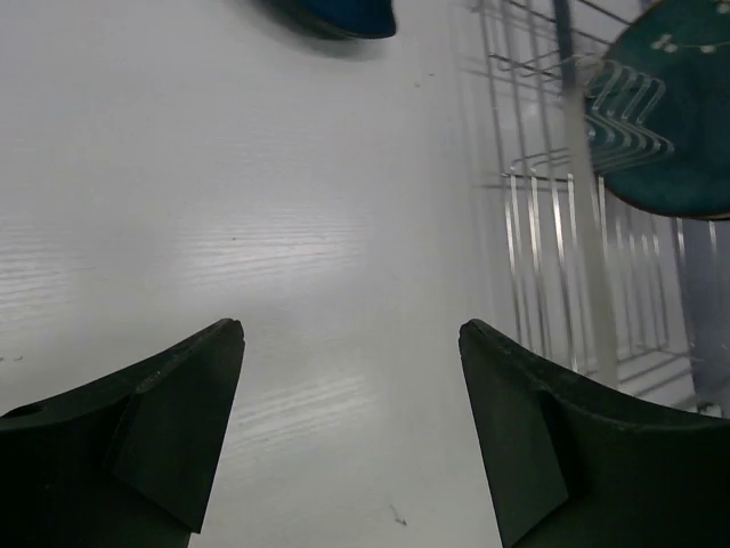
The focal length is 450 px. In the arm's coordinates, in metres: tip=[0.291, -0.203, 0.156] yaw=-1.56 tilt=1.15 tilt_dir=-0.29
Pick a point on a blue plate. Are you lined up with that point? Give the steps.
Blue plate: at (343, 17)
Spot straight below the gripper: (227, 340)
Gap right in the image ≈ 0.057 m
Gap up in the image ≈ 0.218 m
Image right, in the arm's axes = (cos(yaw), sin(yaw)) = (cos(-1.56), sin(-1.56)) = (0.011, -1.000)
Image up, in the arm's axes = (-sin(yaw), cos(yaw)) = (1.000, 0.011)
Move = gap right · image right + gap up · image up = 0.057 · (0.011, -1.000) + 0.218 · (1.000, 0.011) = (0.219, -0.055) m
Goal = tip + move = (0.291, -0.203) + (0.219, -0.055) = (0.510, -0.258) m
Length of the move = √(0.219² + (-0.055)²) = 0.226 m
Lined up (within 0.02 m)? 0.226 ≥ 0.02, so no
